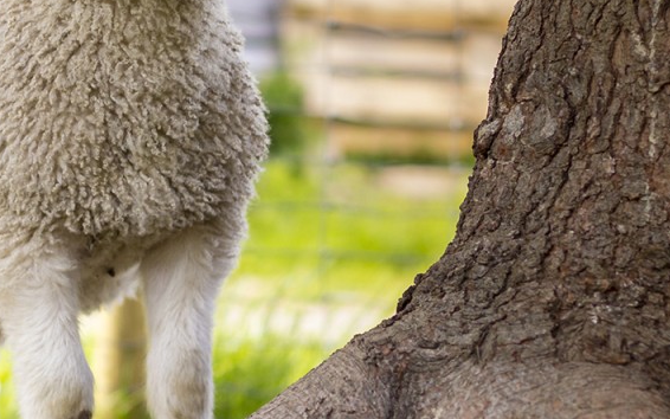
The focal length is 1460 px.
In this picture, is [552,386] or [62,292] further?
[62,292]

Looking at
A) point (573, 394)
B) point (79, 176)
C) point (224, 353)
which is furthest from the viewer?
point (224, 353)

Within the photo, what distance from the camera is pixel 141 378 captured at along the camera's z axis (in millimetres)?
4499

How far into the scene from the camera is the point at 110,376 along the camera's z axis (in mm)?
4447

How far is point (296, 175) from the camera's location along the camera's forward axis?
8.12 metres

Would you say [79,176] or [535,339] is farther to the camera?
[79,176]

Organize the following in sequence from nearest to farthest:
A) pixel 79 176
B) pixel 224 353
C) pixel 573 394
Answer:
pixel 573 394 → pixel 79 176 → pixel 224 353

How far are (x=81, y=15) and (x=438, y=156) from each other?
584 cm

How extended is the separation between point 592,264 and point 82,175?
104 cm

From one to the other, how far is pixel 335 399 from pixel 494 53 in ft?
20.9

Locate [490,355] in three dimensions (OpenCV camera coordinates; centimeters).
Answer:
(25, 24, 243)

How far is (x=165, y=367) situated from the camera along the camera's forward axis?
3.05 metres

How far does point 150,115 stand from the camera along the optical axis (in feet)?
9.56

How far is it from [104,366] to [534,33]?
7.62ft

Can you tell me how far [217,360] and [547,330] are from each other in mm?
2386

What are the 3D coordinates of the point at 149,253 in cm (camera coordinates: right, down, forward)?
(-40, 10, 314)

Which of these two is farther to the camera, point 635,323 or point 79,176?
point 79,176

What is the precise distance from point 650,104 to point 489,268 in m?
0.38

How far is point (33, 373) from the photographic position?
9.64ft

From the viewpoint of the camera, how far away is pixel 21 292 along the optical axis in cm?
295

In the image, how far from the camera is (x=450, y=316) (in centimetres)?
251

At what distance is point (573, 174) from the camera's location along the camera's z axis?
2.48 meters

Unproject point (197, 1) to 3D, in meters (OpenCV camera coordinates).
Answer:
(-0.29, -0.43, 3.01)
